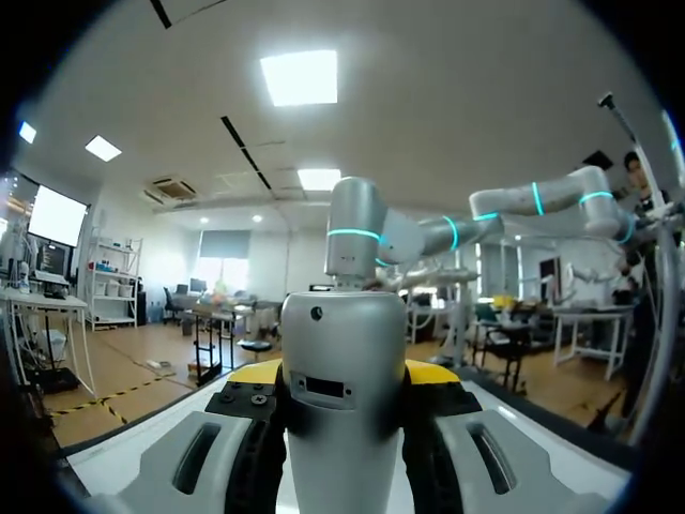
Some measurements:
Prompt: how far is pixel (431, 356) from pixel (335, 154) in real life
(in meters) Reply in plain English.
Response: Taking depth into account, pixel (335, 154) and pixel (431, 356) are 3.32 metres apart.

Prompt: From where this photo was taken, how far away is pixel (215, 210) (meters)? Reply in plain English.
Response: Looking through the camera, pixel (215, 210) is about 3.93 metres away.

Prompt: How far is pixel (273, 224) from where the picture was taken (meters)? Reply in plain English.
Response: The distance from the camera to pixel (273, 224) comes out to 4.87 metres.

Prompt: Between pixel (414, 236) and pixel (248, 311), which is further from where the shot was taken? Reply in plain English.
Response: Comparing how far pixel (248, 311) and pixel (414, 236) are from the camera, the farther is pixel (248, 311).

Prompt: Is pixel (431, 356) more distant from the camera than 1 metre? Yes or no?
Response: Yes

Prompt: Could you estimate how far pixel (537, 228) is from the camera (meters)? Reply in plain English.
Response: The depth of pixel (537, 228) is 3.76 metres.

